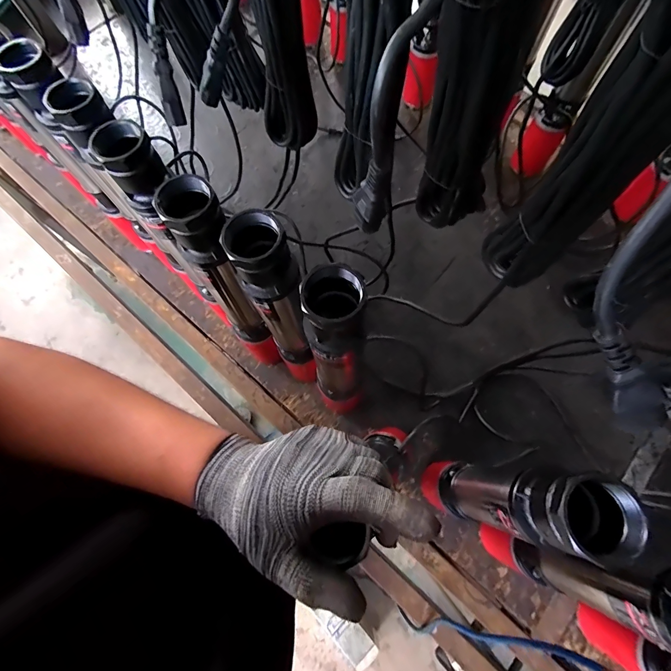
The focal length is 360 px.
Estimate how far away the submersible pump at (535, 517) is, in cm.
36.8
